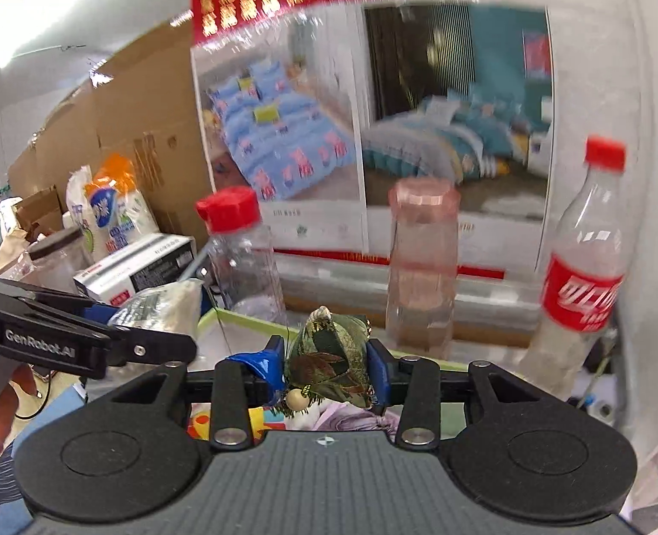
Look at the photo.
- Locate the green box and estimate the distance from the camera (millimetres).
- column 248, row 320, 281 mm
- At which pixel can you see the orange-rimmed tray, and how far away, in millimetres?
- Not in the image
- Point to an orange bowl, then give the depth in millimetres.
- No orange bowl visible
